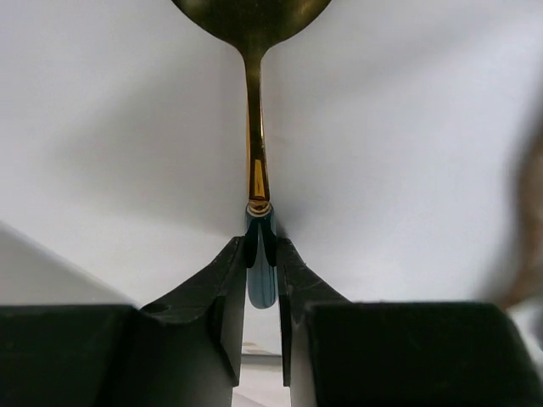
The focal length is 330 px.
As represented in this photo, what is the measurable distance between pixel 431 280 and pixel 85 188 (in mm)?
164

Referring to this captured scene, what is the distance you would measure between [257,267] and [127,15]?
102 millimetres

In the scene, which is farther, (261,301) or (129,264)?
(129,264)

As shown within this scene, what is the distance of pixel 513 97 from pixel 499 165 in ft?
0.075

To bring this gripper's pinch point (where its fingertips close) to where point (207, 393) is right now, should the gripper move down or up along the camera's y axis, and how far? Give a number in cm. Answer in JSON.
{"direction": "down", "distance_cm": 2.3}

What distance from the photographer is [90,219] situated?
173 millimetres

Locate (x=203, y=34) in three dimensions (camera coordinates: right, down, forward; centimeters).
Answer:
(-1.8, -4.4, 8.3)

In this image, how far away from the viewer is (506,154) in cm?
9.2

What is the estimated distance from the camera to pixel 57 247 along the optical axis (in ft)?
0.694

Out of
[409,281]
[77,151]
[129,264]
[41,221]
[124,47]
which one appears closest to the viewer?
[124,47]

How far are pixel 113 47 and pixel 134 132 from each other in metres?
0.031

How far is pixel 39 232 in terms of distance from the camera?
0.200 meters

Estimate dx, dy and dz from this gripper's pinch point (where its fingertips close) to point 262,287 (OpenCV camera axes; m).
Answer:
(0.001, 0.021, 0.004)

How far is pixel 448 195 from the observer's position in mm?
108

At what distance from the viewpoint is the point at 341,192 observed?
4.65 inches

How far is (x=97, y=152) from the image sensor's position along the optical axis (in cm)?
12.8

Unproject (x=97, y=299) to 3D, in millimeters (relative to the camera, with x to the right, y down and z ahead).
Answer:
(-151, 79, 283)

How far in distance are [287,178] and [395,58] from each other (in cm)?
5.3

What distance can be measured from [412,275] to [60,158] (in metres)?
0.161

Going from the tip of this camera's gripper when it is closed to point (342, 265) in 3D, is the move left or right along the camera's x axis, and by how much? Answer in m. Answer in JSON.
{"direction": "right", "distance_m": 0.038}

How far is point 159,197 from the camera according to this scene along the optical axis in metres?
0.143

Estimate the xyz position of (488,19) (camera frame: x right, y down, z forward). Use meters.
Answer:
(0.045, -0.039, 0.068)

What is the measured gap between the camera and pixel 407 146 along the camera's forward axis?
0.097 m

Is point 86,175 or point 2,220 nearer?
point 86,175

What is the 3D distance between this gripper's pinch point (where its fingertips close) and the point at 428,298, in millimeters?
88

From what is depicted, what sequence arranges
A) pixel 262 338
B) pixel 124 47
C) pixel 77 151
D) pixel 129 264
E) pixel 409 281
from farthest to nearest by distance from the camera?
pixel 262 338, pixel 129 264, pixel 409 281, pixel 77 151, pixel 124 47

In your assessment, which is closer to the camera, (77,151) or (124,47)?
(124,47)
